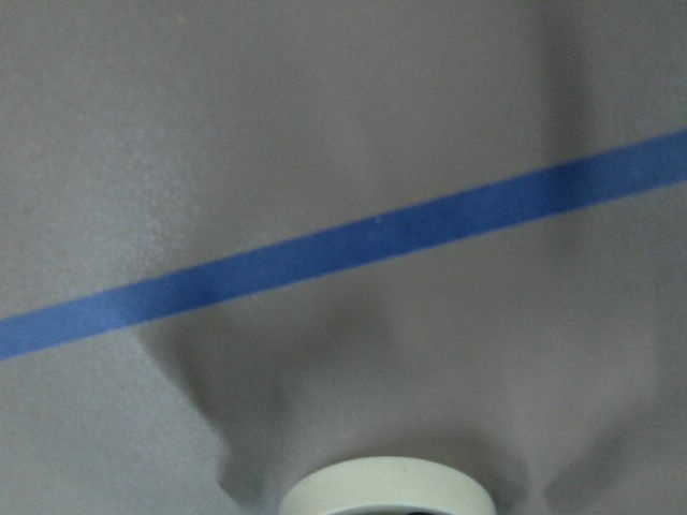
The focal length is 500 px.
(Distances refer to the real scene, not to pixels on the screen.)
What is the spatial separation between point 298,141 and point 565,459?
0.411 ft

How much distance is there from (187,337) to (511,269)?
0.080 meters

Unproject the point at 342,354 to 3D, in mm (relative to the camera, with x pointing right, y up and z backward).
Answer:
(0, -24, -127)

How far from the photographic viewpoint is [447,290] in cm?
11.6

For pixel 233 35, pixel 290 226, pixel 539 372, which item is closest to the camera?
pixel 233 35

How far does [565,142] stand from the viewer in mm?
96

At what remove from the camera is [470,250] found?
110mm

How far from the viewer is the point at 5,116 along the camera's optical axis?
0.094 meters

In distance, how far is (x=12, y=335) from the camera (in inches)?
4.90

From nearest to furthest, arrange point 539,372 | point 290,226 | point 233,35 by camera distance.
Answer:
point 233,35, point 290,226, point 539,372

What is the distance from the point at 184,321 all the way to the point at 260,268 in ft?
0.083

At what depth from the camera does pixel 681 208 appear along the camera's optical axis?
10.4cm

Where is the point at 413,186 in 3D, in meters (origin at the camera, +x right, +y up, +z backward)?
(0.014, 0.015, -0.101)

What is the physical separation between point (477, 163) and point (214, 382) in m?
0.087

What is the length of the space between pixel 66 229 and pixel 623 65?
0.115 meters

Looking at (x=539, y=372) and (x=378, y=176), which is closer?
(x=378, y=176)

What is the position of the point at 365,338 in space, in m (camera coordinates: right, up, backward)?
(0.005, -0.020, -0.124)

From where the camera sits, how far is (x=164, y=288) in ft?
0.381

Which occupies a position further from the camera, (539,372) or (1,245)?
(539,372)

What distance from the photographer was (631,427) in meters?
0.143

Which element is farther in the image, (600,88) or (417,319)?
(417,319)

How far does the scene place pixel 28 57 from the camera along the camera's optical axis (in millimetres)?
88

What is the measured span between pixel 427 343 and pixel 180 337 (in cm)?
6.2
